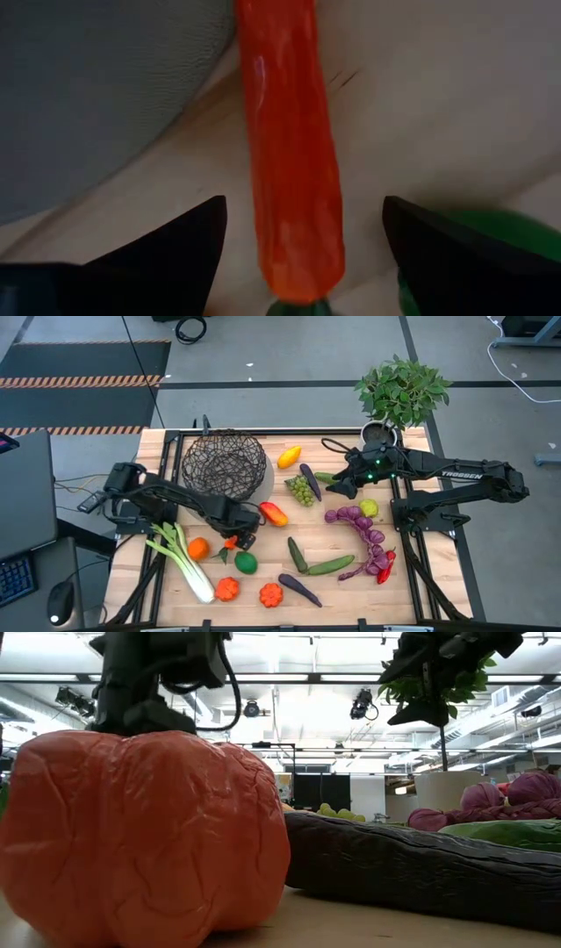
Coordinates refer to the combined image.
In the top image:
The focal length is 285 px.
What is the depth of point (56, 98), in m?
0.107
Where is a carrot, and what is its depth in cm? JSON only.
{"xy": [294, 167], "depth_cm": 9.7}
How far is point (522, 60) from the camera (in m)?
0.121
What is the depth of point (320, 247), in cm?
10.7
